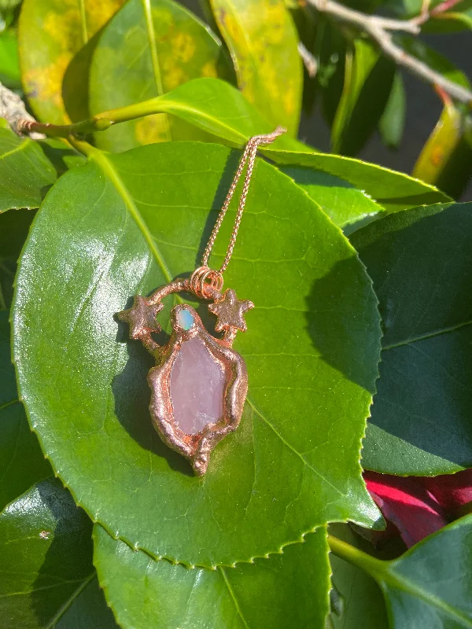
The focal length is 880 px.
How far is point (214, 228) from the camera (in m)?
0.189
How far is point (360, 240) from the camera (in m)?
0.204
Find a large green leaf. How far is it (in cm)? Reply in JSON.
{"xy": [278, 353], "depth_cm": 18.2}
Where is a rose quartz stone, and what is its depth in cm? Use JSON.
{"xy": [196, 388], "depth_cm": 19.2}
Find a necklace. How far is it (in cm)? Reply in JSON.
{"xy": [196, 353], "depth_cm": 19.1}
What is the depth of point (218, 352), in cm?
18.7
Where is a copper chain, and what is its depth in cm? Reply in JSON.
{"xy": [244, 194], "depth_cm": 19.0}
